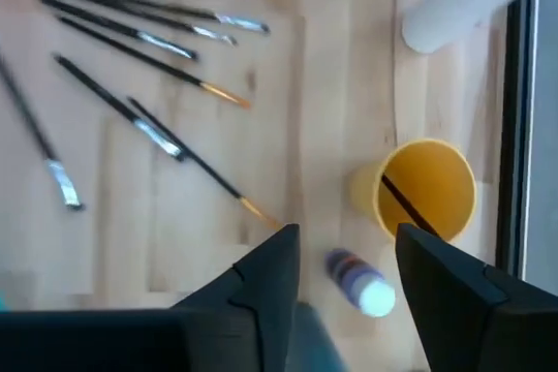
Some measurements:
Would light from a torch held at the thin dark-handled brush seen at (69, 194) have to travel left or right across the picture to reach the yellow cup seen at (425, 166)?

right

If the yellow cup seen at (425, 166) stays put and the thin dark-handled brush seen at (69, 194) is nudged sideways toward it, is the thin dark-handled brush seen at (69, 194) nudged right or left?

right

